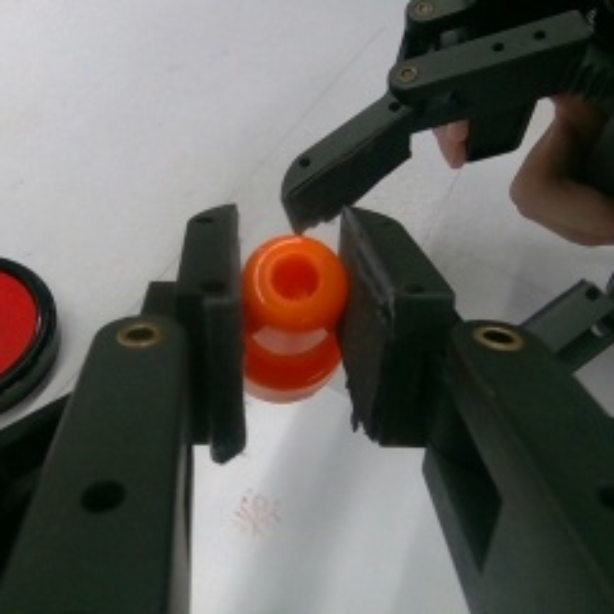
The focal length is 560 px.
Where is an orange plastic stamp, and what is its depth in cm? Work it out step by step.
Position in the image: (292, 272)
Endpoints: (295, 236), (295, 400)
Apparent size = 400 - 236 = 164 px
True size ~ 3.3 cm
Distance = focal length * true size / apparent size = 560 * 3.3 / 164 = 11.3 cm
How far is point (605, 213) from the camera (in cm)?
18.0
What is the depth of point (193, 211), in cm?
26.2
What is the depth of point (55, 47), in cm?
33.6
